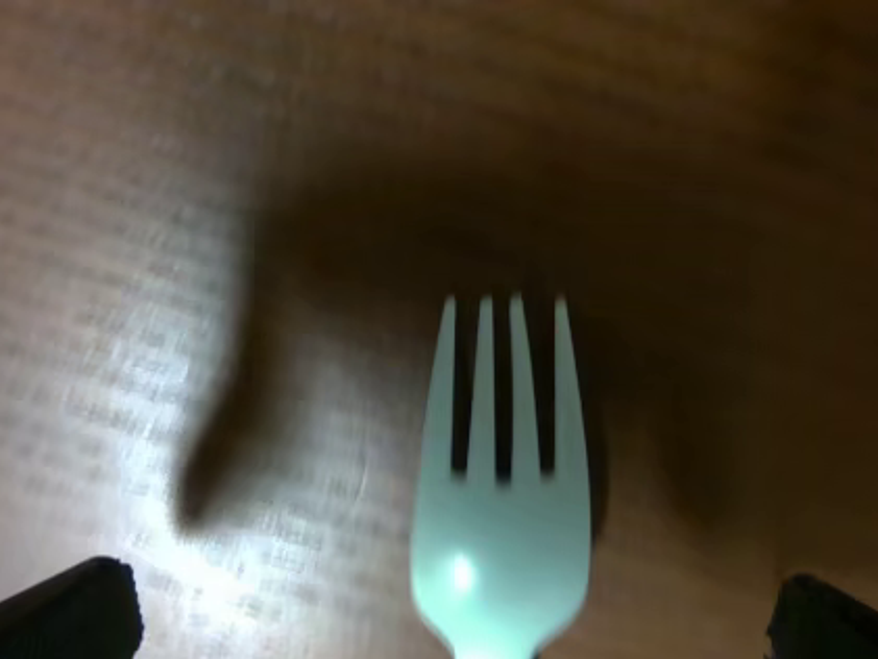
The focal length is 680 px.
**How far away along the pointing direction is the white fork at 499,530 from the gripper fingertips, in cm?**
around 0.7 cm

